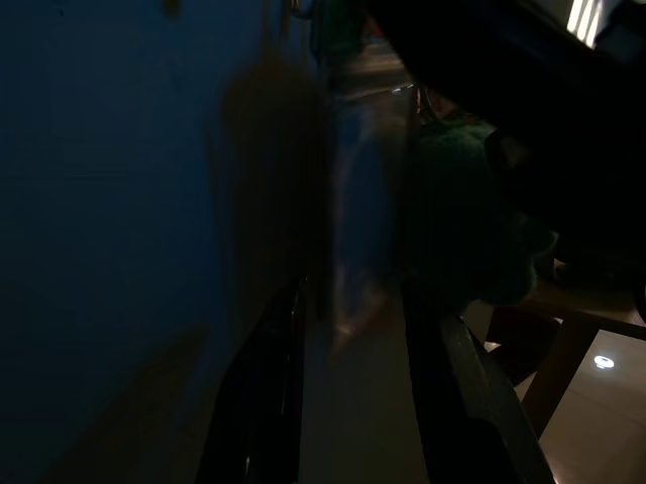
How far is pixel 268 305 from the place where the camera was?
0.321ft

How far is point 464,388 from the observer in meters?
0.07

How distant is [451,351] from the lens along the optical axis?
0.07 meters

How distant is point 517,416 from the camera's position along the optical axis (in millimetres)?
67
